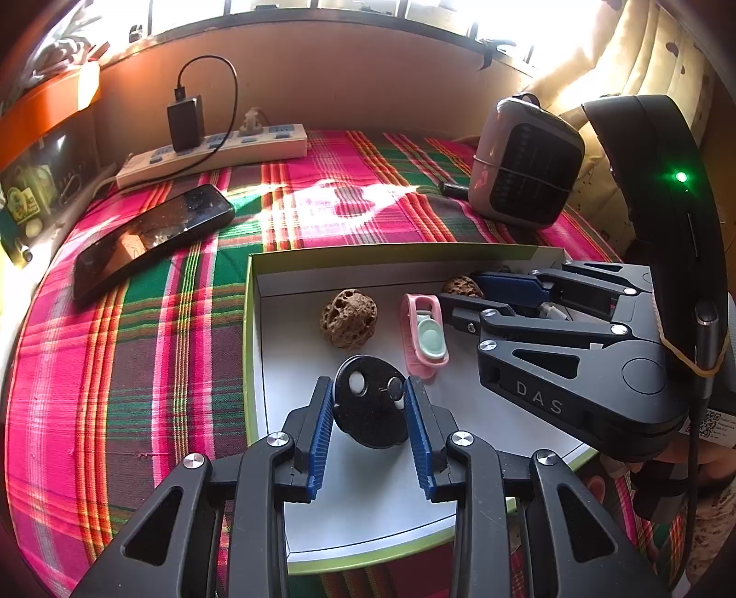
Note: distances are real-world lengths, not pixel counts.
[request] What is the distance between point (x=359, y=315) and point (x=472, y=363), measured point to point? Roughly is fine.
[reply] Roughly 3 inches.
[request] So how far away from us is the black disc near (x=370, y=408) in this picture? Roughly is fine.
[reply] Roughly 4 inches.
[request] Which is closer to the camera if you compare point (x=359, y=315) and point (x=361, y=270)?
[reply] Point (x=359, y=315).
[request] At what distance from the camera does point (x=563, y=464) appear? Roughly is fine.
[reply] Roughly 2 inches.
